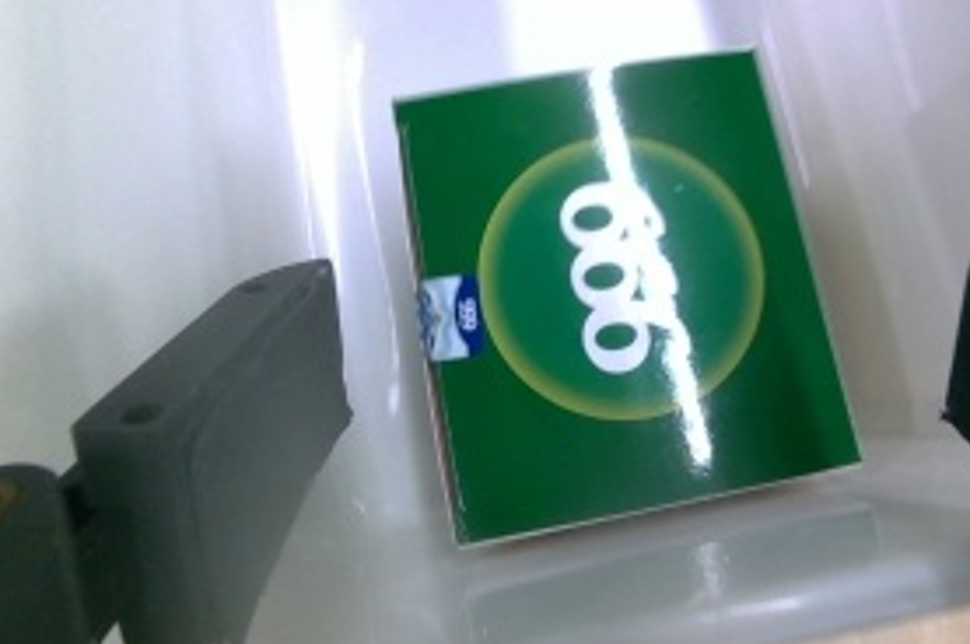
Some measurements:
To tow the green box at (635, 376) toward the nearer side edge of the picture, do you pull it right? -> yes
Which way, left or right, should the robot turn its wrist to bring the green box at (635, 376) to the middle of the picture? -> right
